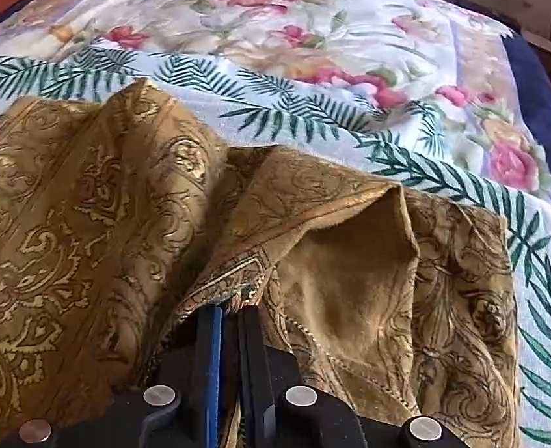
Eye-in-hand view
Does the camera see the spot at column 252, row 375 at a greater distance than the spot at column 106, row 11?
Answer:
nope
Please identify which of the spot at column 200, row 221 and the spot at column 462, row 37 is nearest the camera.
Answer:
the spot at column 200, row 221
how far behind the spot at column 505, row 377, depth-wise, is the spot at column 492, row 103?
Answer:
23.0 inches
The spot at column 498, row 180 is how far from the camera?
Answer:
23.0 inches
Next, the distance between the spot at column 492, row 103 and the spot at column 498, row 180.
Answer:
9.0 inches
